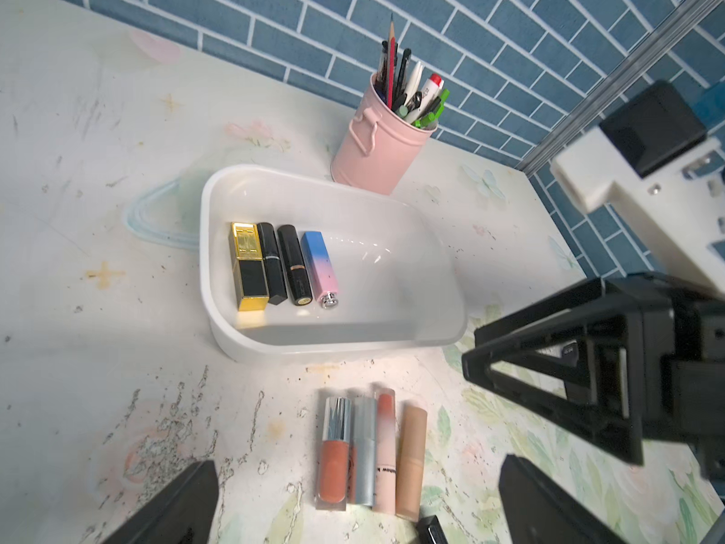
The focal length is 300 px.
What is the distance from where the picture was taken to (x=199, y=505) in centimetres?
7.8

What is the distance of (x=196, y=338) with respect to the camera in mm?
236

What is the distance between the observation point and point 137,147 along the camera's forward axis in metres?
0.299

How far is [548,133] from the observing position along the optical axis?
76.8 cm

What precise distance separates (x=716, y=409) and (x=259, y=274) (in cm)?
27.0

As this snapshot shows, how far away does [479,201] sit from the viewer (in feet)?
1.961

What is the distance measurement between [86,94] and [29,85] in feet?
0.127

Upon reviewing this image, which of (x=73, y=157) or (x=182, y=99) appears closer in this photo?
(x=73, y=157)

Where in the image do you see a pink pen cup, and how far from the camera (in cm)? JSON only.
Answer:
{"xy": [379, 145], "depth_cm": 36.2}

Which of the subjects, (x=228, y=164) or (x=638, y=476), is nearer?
(x=228, y=164)

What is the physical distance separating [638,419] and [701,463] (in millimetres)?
30

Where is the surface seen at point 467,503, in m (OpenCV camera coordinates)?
(0.099, 0.204, 0.275)

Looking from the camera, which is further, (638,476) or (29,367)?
(638,476)

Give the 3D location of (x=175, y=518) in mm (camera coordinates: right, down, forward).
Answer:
(-44, 54, 67)

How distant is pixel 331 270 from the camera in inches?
12.20

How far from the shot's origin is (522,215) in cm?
66.5

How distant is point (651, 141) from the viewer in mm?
136

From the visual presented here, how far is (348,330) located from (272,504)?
149mm

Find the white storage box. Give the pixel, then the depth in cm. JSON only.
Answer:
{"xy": [403, 283], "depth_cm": 38.0}
